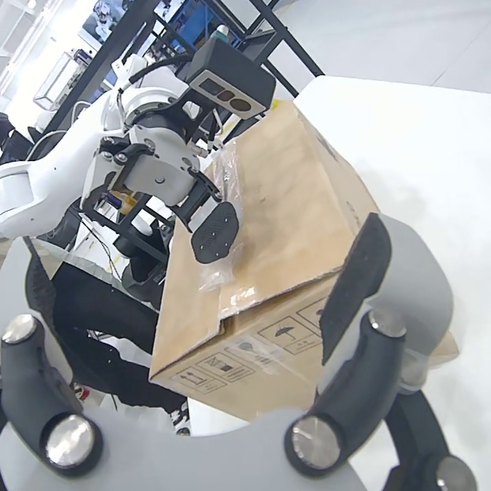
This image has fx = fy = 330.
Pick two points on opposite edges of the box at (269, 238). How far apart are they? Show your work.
Real size ≈ 31.8 cm
Opposite edges: (212, 406), (309, 123)
Size in the image = sqrt((309 - 212)^2 + (406 - 123)^2) = 299 px
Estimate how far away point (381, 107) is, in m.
0.546
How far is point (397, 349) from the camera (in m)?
0.066
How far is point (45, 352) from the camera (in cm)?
7.4
